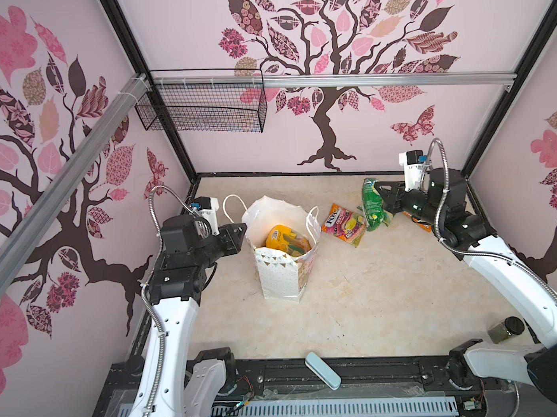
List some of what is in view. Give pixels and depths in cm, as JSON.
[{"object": "black wire basket", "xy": [234, 99], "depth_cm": 96.8}]
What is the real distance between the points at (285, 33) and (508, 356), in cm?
95.3
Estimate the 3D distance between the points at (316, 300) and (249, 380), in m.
0.276
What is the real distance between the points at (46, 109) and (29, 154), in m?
0.102
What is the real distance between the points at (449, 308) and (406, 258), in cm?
19.6
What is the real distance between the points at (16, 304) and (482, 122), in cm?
142.3
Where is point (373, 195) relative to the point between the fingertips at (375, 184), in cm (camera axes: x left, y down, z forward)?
0.5, 2.9, -0.1
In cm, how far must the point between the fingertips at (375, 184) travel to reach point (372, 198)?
3.8
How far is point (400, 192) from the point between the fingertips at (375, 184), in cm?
10.7
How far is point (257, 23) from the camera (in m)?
0.822
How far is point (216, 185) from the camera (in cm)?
121.2
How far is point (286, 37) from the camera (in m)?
0.853
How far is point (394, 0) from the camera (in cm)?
78.7
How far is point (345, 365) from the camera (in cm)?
78.3
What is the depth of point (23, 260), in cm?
51.5
